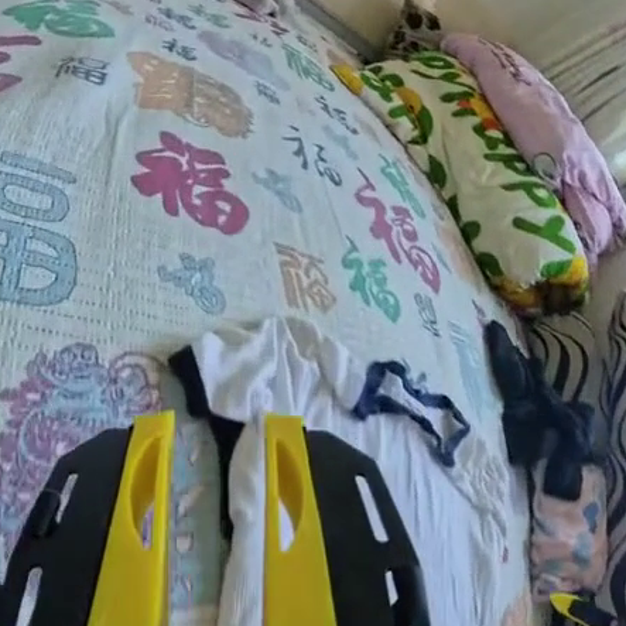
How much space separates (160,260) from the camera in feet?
1.21

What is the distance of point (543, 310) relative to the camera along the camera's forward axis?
1.34 meters

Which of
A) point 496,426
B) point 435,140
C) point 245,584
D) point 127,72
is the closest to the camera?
point 245,584

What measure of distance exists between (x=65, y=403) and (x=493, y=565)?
2.315 ft

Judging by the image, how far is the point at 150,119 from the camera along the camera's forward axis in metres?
0.47

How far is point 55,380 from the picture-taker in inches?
9.50

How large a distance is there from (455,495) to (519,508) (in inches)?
13.23

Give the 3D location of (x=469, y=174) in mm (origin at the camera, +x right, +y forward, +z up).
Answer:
(510, 1245, 453)

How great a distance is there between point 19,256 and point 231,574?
309mm

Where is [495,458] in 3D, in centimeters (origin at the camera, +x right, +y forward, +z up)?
(36.4, 70.9, -25.7)

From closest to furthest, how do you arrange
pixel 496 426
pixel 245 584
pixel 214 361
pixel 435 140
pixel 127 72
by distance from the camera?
pixel 245 584
pixel 214 361
pixel 127 72
pixel 496 426
pixel 435 140

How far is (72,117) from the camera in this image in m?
0.38

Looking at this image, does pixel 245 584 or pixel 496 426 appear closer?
pixel 245 584

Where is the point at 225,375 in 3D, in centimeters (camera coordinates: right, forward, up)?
(-7.7, 34.5, -5.4)

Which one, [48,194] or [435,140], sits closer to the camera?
[48,194]

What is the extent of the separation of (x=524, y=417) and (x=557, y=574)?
0.36m

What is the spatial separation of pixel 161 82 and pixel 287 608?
673 mm

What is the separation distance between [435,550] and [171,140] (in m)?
0.63

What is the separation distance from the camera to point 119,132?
0.42m

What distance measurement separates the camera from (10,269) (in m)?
0.26

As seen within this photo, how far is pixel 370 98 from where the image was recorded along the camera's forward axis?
3.997 ft

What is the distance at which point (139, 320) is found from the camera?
0.32 metres

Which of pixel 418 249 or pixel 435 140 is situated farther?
pixel 435 140
